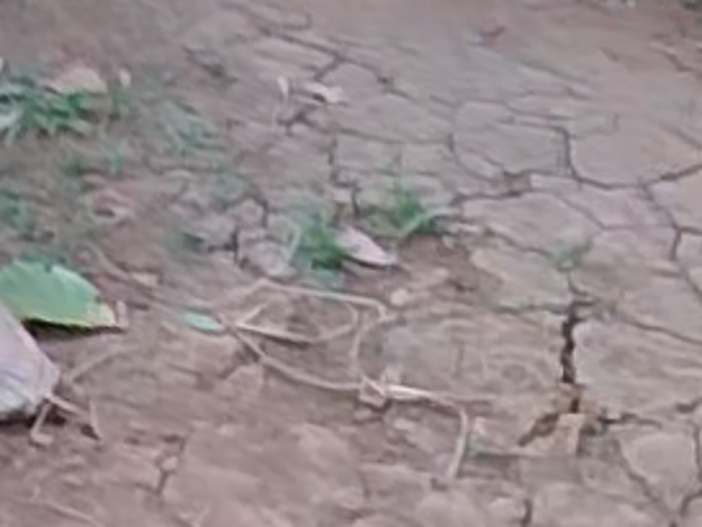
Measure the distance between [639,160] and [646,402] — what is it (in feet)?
1.32

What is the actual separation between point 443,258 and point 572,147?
255 millimetres

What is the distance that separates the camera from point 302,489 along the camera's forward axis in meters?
1.06

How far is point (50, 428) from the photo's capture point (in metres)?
1.11

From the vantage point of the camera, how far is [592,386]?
1.16 meters

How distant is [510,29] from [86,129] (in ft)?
2.00

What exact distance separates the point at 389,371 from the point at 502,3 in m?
0.90

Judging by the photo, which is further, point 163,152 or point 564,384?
point 163,152

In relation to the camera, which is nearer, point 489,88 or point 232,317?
point 232,317

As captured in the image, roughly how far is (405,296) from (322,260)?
3.15 inches

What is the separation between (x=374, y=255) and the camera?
1308 mm

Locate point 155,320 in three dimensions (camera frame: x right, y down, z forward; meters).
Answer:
(-0.147, 0.042, 1.214)

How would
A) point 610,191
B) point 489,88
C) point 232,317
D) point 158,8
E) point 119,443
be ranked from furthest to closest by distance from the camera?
point 158,8, point 489,88, point 610,191, point 232,317, point 119,443

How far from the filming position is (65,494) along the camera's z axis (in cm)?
107.0

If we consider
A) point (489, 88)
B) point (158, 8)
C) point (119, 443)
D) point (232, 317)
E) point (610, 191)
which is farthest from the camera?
point (158, 8)

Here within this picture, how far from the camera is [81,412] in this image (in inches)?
44.36

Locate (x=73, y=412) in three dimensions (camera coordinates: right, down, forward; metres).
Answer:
(-0.191, 0.103, 1.121)

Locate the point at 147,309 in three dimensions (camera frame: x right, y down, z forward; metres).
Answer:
(-0.154, 0.035, 1.224)

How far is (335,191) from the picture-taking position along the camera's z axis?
1393 millimetres

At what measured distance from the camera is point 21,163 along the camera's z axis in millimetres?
1458

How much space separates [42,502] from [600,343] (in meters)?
0.43

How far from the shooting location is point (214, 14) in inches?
70.64
